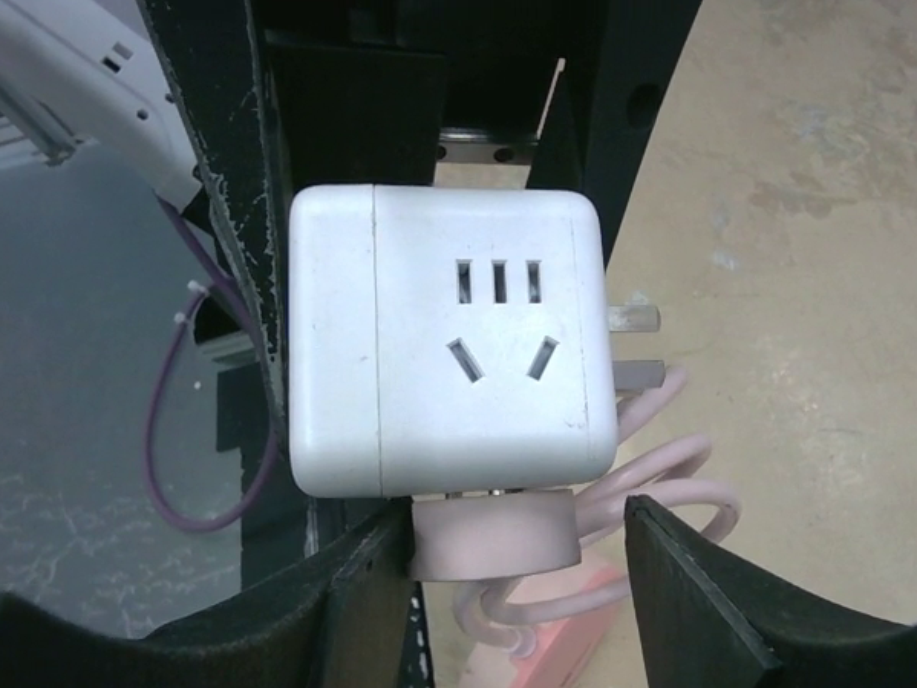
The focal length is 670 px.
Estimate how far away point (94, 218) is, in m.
0.595
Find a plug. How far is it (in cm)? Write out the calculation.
Position in the image: (452, 397)
Endpoints: (290, 341), (608, 341)
Size in the image = 608 - 290 = 318 px
Real size ≈ 5.5 cm
Distance = focal length × real size / size in the image = 670 × 5.5 / 318 = 11.6 cm
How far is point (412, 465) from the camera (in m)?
0.113
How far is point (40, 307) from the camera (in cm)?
55.3
